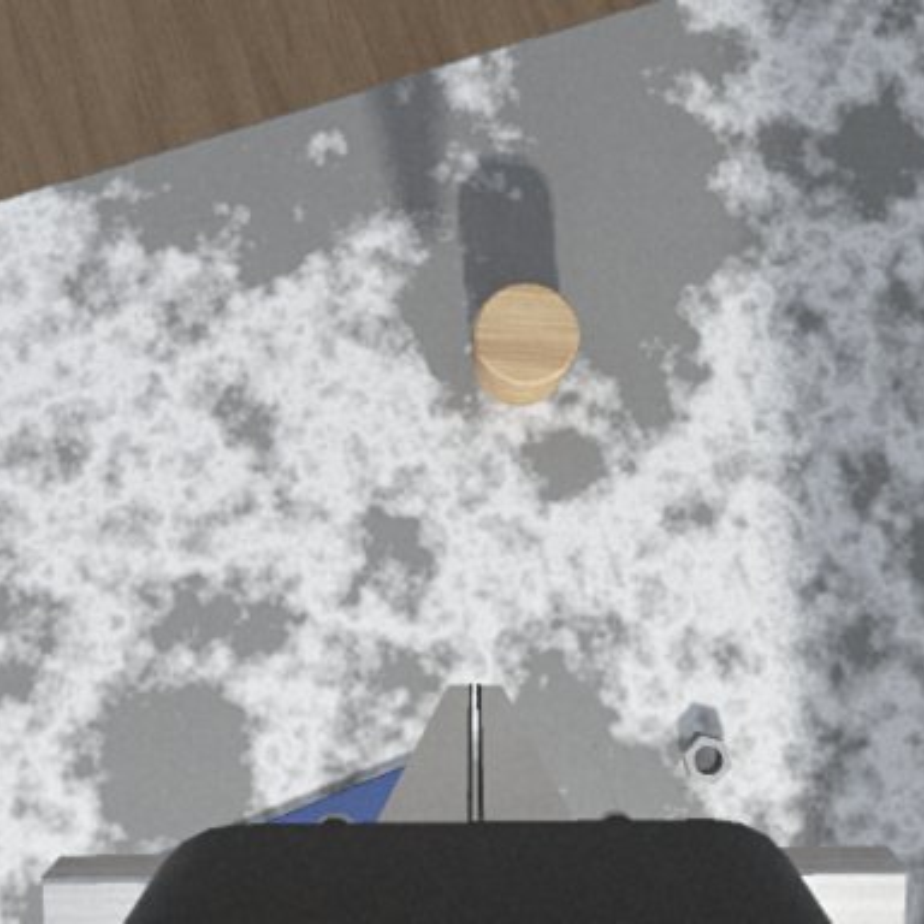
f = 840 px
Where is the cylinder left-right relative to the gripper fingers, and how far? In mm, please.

right: 14

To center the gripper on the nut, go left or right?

right

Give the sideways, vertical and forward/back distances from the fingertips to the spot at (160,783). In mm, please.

left: 95; down: 54; forward: 84

